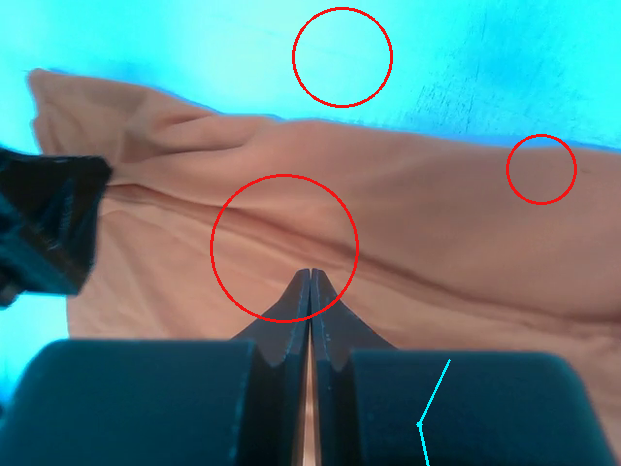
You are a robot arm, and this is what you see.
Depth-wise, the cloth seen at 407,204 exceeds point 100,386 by 15 centimetres.
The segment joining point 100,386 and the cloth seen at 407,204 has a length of 17 centimetres.
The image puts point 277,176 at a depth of 20 centimetres.
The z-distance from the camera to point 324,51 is 19 centimetres.
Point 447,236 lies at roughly 18 centimetres from the camera.
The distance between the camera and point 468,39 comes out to 16 centimetres.
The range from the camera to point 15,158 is 16 centimetres.
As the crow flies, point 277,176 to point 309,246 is 4 centimetres.
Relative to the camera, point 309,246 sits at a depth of 22 centimetres.
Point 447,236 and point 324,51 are 11 centimetres apart.
